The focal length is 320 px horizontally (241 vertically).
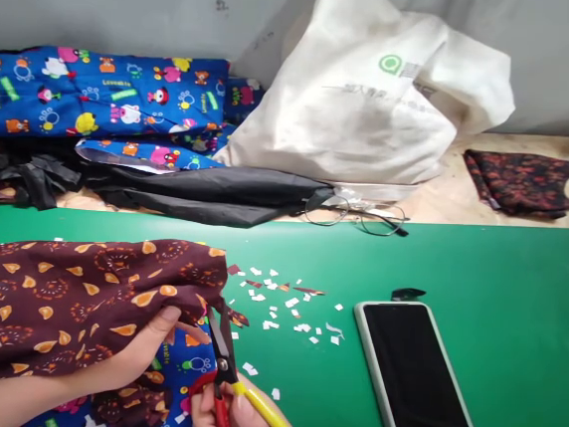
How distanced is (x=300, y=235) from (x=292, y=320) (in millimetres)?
133

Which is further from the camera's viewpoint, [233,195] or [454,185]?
[454,185]

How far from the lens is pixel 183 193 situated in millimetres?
351

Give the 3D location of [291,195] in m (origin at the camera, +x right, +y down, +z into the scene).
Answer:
(0.006, -0.027, 0.397)

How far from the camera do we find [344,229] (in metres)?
0.44

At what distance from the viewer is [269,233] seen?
15.37 inches

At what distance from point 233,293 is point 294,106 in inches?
10.35

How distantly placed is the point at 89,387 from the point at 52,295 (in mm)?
114

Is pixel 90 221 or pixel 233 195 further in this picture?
pixel 233 195

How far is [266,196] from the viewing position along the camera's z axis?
1.268 ft

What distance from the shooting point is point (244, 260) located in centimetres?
35.6

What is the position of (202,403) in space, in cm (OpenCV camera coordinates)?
(-5.2, 18.2, 20.3)

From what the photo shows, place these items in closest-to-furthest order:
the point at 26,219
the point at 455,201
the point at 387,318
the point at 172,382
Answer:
1. the point at 172,382
2. the point at 26,219
3. the point at 387,318
4. the point at 455,201

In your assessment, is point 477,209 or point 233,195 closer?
point 233,195

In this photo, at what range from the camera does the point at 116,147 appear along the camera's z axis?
319mm

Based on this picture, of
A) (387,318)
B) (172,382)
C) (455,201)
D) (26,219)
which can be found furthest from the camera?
(455,201)

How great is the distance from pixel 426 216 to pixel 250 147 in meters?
0.26

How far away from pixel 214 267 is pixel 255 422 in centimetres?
12.3

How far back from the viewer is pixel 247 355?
0.29 meters

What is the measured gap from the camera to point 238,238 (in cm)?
37.0

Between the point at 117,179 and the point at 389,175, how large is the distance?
12.73 inches

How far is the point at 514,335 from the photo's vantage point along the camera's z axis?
1.435ft

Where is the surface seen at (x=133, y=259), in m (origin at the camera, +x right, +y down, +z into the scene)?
(-0.117, 0.047, 0.234)
